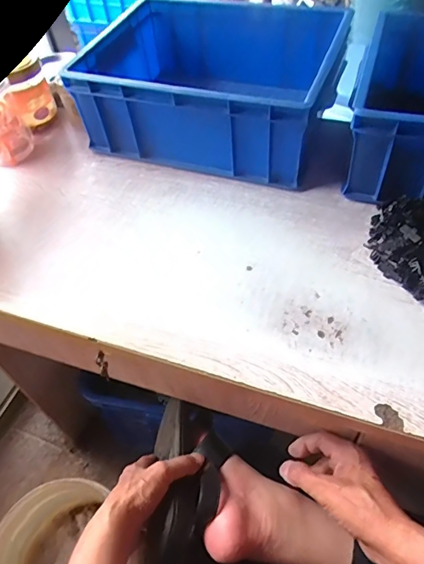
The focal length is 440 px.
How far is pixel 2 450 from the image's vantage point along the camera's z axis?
1153 mm

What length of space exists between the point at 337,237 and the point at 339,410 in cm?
21.7

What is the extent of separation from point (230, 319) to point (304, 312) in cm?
7.9

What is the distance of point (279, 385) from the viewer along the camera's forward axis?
0.413 metres

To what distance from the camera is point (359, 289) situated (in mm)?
470

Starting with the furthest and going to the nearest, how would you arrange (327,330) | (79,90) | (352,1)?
(352,1), (79,90), (327,330)

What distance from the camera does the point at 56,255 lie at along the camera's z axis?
545mm

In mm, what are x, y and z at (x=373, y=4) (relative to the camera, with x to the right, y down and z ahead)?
(611, -1049, 1630)

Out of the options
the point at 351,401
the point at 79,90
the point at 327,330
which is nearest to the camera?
the point at 351,401

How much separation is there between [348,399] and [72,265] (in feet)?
1.144

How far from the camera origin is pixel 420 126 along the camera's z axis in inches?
17.46

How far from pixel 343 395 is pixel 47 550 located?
0.849 metres

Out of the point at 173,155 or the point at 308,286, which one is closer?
the point at 308,286

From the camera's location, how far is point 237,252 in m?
0.517

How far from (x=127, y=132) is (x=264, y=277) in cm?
29.5

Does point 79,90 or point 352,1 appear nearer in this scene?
point 79,90

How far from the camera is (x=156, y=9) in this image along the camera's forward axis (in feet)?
2.357

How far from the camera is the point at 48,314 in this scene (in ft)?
1.598

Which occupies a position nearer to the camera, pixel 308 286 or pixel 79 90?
pixel 308 286

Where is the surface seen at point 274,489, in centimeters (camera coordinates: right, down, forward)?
(7.1, 23.7, 50.3)

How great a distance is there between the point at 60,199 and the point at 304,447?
17.84 inches

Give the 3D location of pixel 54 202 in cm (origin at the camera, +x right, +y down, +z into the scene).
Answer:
(-22.1, -11.2, 60.5)

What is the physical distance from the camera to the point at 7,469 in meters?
1.144
